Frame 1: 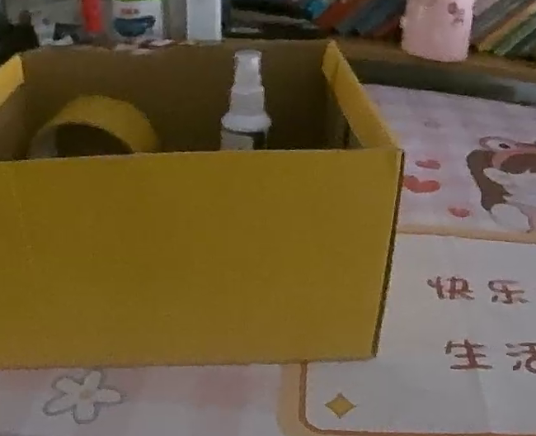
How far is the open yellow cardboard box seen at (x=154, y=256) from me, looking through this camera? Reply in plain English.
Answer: It's about 10.9 inches away.
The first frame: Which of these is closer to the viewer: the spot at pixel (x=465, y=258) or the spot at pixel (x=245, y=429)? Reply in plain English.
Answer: The spot at pixel (x=245, y=429) is the nearer one.
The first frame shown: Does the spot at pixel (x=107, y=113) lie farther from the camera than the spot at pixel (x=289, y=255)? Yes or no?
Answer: yes
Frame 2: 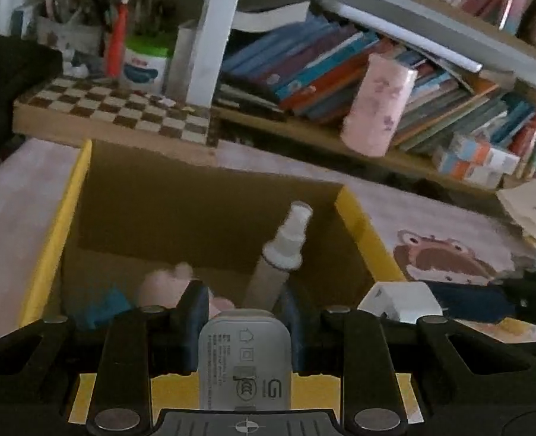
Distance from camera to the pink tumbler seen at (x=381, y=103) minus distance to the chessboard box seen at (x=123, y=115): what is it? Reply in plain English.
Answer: 5.0 inches farther.
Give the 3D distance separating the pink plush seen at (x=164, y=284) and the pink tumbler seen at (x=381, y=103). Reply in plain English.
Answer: Just about 20.6 inches.
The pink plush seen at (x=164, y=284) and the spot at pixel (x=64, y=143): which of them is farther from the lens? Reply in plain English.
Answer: Farther: the spot at pixel (x=64, y=143)
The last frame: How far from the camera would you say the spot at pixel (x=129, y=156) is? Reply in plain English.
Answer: Its depth is about 14.0 inches.
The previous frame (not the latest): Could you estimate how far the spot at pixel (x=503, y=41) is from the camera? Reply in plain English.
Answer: The depth is 31.4 inches.
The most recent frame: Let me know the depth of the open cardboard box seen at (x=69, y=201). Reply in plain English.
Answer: 10.9 inches, roughly.
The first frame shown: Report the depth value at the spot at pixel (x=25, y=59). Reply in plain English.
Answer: Somewhere near 17.1 inches.
